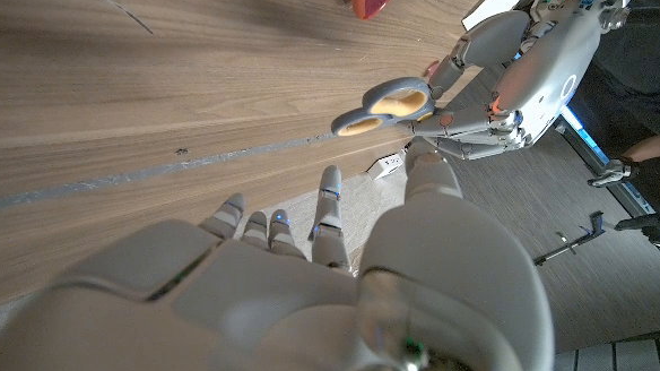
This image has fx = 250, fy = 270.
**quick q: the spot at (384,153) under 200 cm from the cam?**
yes

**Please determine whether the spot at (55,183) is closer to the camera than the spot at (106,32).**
no

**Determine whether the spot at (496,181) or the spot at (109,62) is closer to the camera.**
spot at (109,62)

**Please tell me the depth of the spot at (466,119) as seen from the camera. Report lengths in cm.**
23.3

